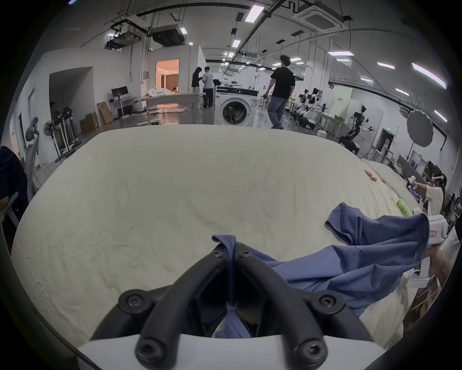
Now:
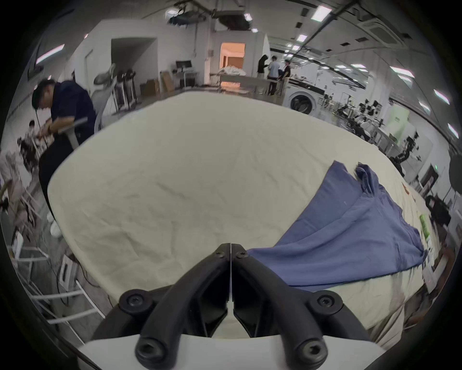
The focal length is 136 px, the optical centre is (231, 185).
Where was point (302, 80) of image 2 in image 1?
[231, 86]
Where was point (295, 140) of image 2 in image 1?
[182, 189]
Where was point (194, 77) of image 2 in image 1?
[131, 103]
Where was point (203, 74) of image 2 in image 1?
[140, 99]
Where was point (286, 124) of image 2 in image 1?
[184, 156]
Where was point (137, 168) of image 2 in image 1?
out of view
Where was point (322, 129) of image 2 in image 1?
[243, 143]
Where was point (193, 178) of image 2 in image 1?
out of view
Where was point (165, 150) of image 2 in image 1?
out of view
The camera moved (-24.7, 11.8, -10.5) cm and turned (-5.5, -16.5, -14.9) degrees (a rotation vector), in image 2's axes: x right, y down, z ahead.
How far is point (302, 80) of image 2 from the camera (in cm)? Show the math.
In image 1: (231, 86)
Lens distortion: too large to triangulate
Estimated depth ≈ 144.6 cm
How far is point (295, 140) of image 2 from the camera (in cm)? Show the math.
In image 1: (182, 189)
Lens distortion: too large to triangulate
Estimated depth ≈ 43.4 cm
